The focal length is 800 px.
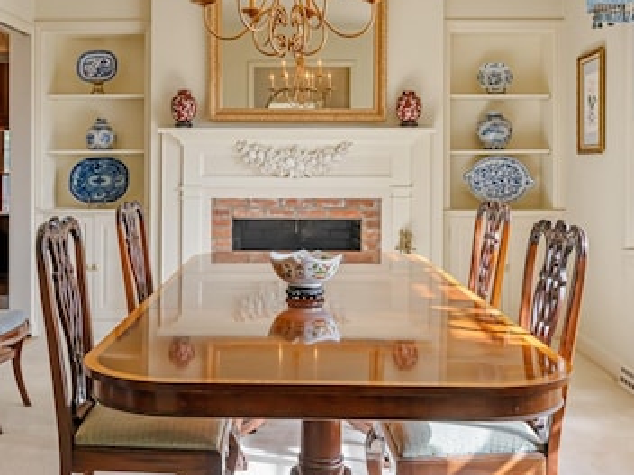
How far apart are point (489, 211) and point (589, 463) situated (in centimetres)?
106

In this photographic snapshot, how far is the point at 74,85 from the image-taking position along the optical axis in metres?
5.73

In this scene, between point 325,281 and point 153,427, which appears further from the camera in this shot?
point 325,281

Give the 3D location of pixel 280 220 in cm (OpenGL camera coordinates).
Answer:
(-26, 12, -549)

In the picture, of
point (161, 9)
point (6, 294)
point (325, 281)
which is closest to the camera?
point (325, 281)

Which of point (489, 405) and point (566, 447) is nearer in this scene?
point (489, 405)

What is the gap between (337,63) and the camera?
5.37 m

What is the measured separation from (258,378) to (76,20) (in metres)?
4.61

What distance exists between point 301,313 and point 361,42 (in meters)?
3.56

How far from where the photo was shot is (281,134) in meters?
5.29

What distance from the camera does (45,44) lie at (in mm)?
5544

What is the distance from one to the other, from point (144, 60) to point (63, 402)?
405 centimetres

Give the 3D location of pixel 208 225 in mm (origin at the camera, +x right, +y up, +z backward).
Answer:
(-739, 81, -5390)

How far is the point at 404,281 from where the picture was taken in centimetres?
282

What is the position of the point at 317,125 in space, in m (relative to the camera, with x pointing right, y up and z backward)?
(0.00, 0.76, -5.41)

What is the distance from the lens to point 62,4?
17.9ft

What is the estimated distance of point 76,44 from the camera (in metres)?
5.76

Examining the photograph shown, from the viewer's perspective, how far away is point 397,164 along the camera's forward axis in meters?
5.39

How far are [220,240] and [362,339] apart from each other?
12.0 feet

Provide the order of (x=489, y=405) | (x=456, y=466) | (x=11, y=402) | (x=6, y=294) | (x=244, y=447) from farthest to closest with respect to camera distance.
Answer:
(x=6, y=294)
(x=11, y=402)
(x=244, y=447)
(x=456, y=466)
(x=489, y=405)

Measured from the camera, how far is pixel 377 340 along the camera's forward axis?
1.86m

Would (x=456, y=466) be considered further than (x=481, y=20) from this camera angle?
No

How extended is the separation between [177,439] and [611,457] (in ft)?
6.63
